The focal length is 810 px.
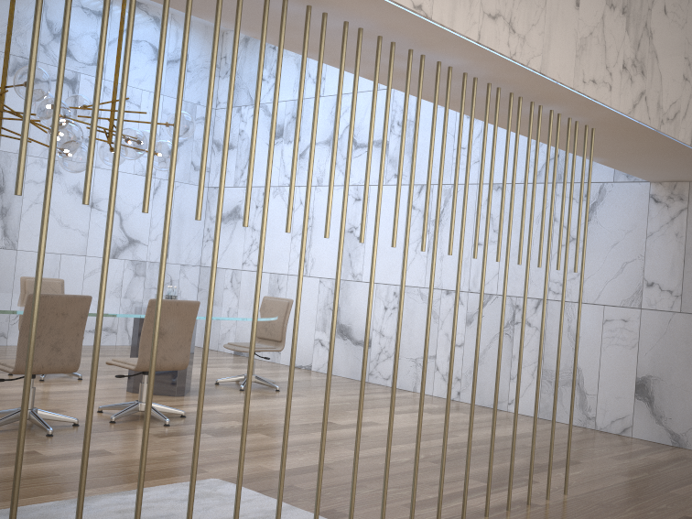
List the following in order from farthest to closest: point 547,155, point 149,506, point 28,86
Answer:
point 547,155, point 149,506, point 28,86

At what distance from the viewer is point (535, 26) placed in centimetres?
434

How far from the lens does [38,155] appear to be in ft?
34.9

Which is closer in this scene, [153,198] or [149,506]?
[149,506]

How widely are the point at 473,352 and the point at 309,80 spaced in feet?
15.1

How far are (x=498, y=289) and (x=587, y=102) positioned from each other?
4296 millimetres

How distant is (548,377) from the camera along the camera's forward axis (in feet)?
28.3

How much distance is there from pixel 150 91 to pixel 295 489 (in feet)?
27.4

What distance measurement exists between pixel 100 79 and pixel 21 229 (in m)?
8.50

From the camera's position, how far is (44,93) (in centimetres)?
624

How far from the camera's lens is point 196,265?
12.7 meters

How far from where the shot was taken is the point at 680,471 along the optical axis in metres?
6.57

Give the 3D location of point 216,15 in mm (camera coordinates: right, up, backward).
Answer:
(-502, 947, -3107)

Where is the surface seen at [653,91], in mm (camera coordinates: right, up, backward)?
(2078, 1141, -5516)

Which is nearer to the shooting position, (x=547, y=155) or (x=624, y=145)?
(x=547, y=155)

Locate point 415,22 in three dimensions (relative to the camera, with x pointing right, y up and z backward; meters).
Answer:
(0.32, 1.09, -3.73)

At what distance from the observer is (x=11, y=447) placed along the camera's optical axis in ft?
17.3

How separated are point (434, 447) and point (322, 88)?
6108 millimetres

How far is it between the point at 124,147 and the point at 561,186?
4.56 meters

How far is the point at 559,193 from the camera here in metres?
8.68

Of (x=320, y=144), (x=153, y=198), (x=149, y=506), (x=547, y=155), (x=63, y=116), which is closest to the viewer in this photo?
(x=149, y=506)

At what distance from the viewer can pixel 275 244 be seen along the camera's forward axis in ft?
38.1
